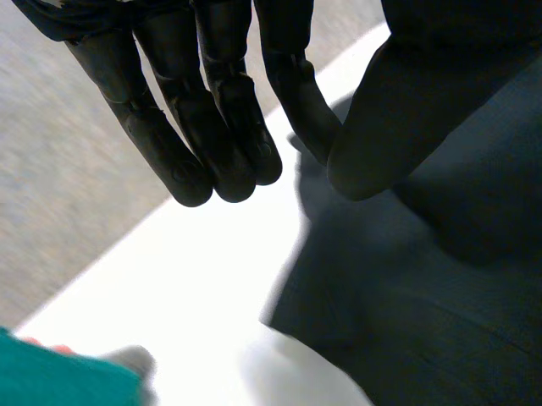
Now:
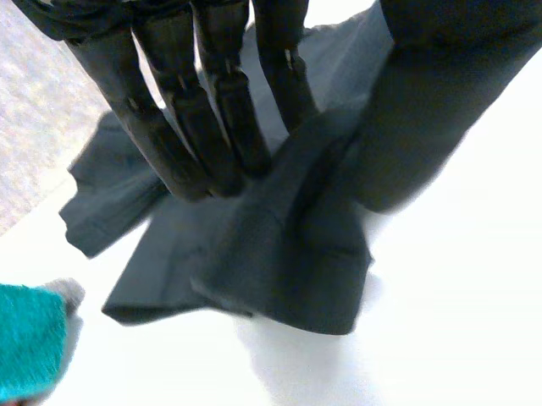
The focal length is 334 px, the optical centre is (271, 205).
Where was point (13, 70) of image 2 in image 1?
[97, 132]
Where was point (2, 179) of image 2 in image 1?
[79, 228]
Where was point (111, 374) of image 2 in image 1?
out of view
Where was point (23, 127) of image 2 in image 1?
[100, 180]
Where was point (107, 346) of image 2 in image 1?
out of view
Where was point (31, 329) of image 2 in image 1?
out of view
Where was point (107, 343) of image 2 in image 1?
out of view
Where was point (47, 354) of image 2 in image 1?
out of view
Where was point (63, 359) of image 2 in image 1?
out of view
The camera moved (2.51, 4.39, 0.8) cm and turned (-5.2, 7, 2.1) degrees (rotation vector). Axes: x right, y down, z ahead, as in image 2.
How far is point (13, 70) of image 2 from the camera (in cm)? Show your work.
In image 1: (97, 132)
Lens distortion: small
With the camera's turn undone = (97, 132) rotated by (5.2, -7, -2.1) degrees = (32, 100)
Disparity in y = 100 - 70 = 30 px
Pixels from centre = 100 - 205 = -105 px
Depth = (focal length · move down - pixels from centre · move ahead) / disparity = (334 · 4.39 - (-105) · 0.8) / 30 = (1466.26 - (-84)) / 30 = 1550.26 / 30 = 51.7 cm
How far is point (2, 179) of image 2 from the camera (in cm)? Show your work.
In image 1: (79, 228)
Lens distortion: small
With the camera's turn undone = (79, 228) rotated by (5.2, -7, -2.1) degrees = (22, 207)
Disparity in y = 207 - 179 = 28 px
Pixels from centre = 207 - 205 = 2 px
Depth = (focal length · move down - pixels from centre · move ahead) / disparity = (334 · 4.39 - 2 · 0.8) / 28 = (1466.26 - 1.6) / 28 = 1464.66 / 28 = 52.3 cm
